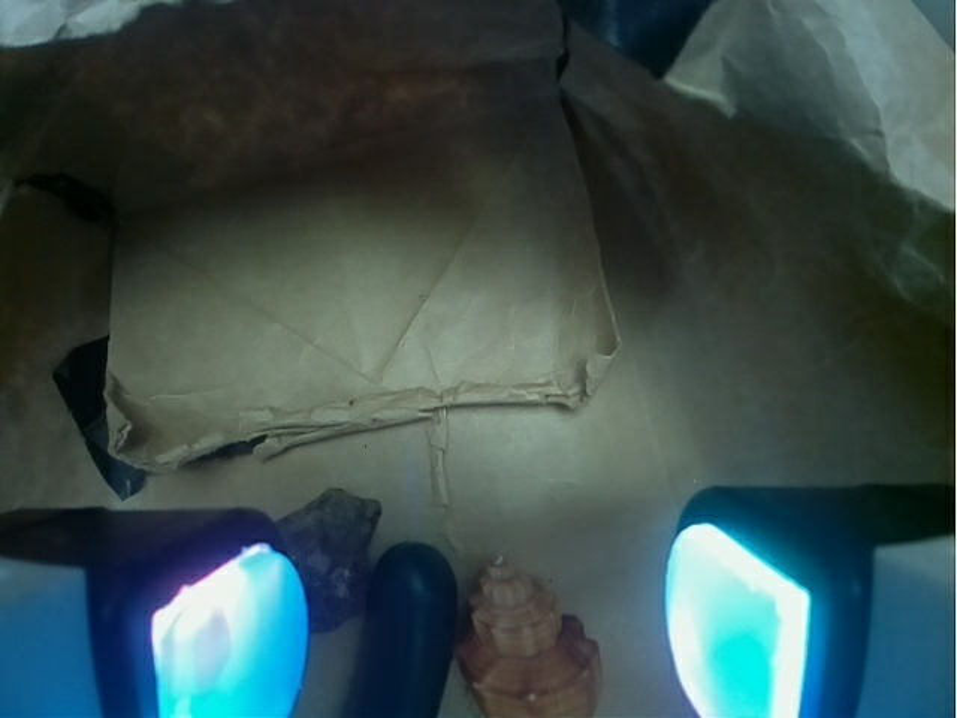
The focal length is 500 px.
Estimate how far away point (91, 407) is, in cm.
14.4
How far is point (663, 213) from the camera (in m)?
0.139
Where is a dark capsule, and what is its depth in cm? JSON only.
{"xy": [407, 628], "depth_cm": 11.6}
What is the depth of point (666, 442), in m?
0.137
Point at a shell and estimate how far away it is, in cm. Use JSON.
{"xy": [525, 646], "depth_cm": 11.2}
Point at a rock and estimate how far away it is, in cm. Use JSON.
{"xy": [331, 540], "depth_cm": 12.1}
